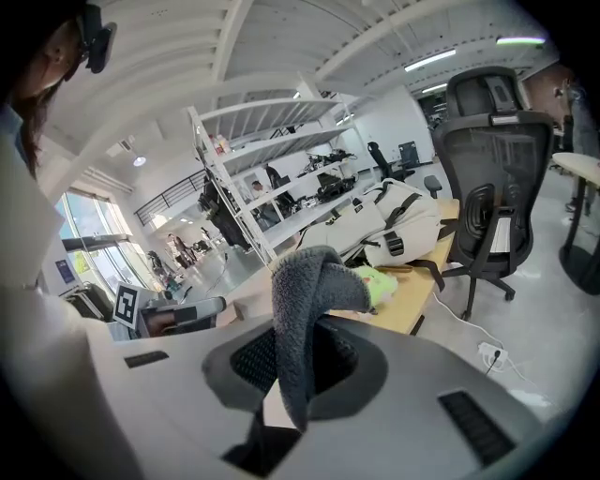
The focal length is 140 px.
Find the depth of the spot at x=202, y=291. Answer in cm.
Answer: 210 centimeters
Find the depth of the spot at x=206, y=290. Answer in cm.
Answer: 204 centimeters
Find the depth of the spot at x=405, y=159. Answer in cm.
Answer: 356 centimeters
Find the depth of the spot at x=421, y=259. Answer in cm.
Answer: 27 centimeters
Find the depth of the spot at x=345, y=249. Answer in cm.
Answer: 34 centimeters
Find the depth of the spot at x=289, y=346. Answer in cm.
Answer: 7 centimeters
